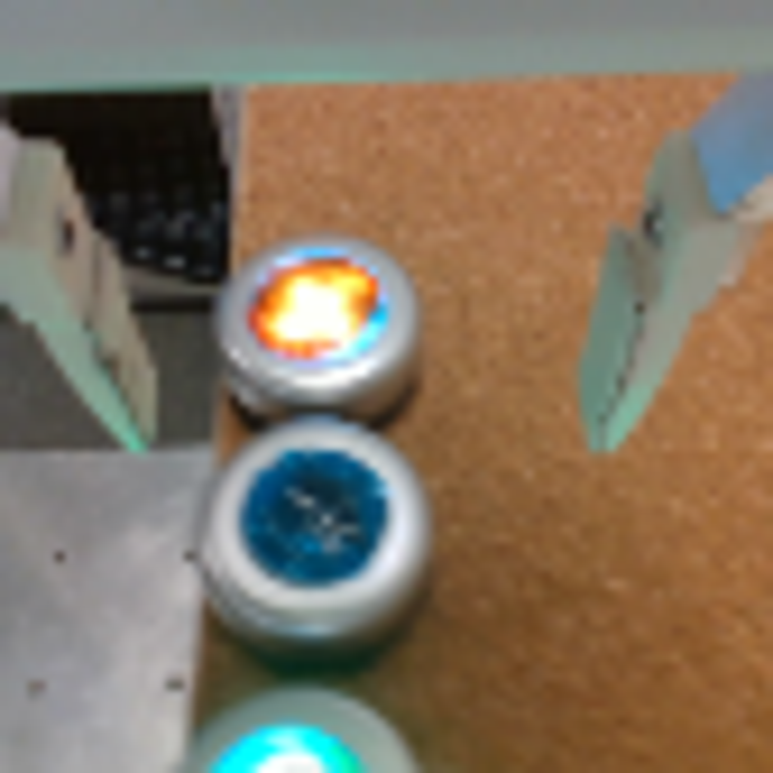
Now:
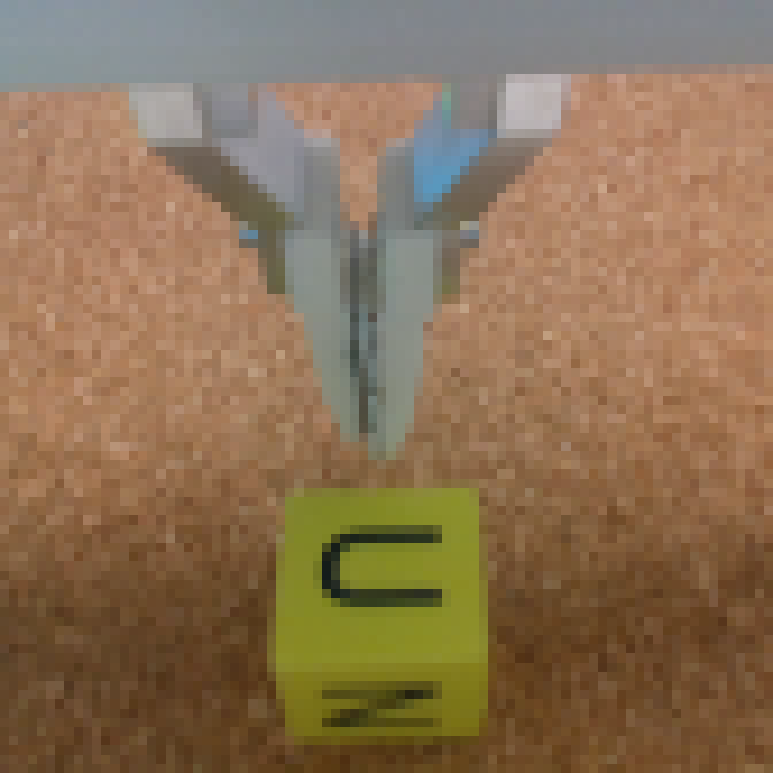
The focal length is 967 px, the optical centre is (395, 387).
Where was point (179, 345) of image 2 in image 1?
[634, 489]
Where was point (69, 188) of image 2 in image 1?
[494, 339]
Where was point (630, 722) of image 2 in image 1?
out of view
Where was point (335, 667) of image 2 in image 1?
out of view
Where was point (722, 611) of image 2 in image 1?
out of view
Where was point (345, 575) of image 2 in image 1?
out of view
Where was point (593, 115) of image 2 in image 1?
out of view
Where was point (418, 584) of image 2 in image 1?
out of view
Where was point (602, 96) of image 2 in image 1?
out of view
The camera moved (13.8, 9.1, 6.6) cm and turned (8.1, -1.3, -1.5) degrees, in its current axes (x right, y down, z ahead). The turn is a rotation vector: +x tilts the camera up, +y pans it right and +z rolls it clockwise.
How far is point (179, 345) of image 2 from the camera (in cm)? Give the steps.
Same point in image 1: (634, 489)
Lens distortion: small
Without the rotation = (634, 489) rotated by (-8.1, 1.3, 1.5) degrees = (659, 638)
Disparity in x = 659 - 179 = 480 px
Pixels from centre = 659 - 395 = 264 px
Depth = (focal length * move right - pixels from centre * move ahead) / disparity = (967 * 13.8 - 264 * 6.6) / 480 = (13344.6 - 1742.4) / 480 = 11602.2 / 480 = 24.2 cm
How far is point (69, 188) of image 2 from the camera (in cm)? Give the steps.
Same point in image 1: (494, 339)
Lens distortion: small
Without the rotation = (494, 339) rotated by (-8.1, 1.3, 1.5) degrees = (516, 479)
Disparity in x = 516 - 69 = 447 px
Pixels from centre = 516 - 395 = 121 px
Depth = (focal length * move right - pixels from centre * move ahead) / disparity = (967 * 13.8 - 121 * 6.6) / 447 = (13344.6 - 798.6) / 447 = 12546 / 447 = 28.1 cm
